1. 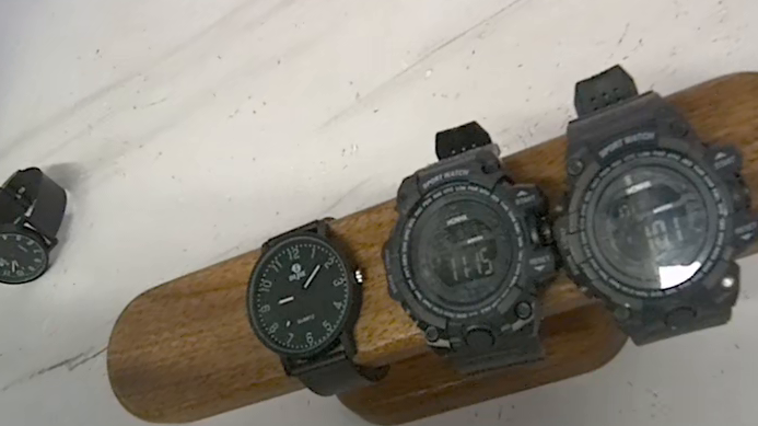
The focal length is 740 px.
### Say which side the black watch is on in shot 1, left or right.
right

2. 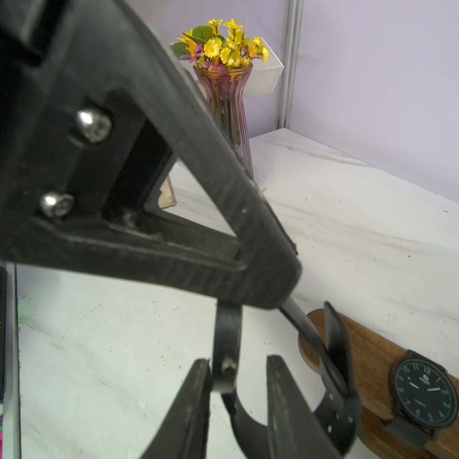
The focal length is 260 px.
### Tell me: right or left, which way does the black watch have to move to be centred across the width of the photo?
left

